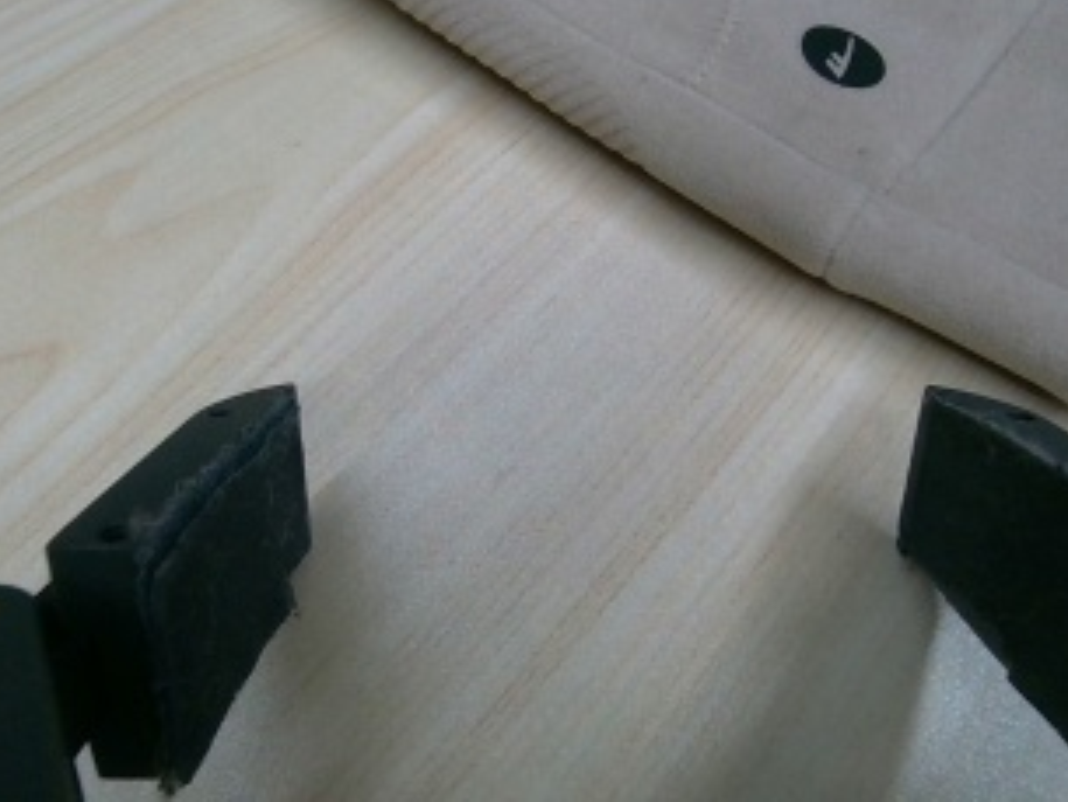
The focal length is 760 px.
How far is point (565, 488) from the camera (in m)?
0.109
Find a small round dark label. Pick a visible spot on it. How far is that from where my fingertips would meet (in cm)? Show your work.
Where the fingertips would meet: at (604, 432), depth ≈ 11.4 cm
Small round dark label: at (842, 57), depth ≈ 13.0 cm
Forward = object depth − fingertip depth = 13.0 − 11.4 = 1.6 cm
Right of the fingertips ≈ 4.2 cm
Down from the fingertips ≈ -6.3 cm
Total distance = √(forward² + right² + down²) = √(1.6² + 4.2² + (-6.3)²) = 7.7 cm
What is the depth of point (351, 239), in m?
0.128
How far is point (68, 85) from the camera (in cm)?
14.5
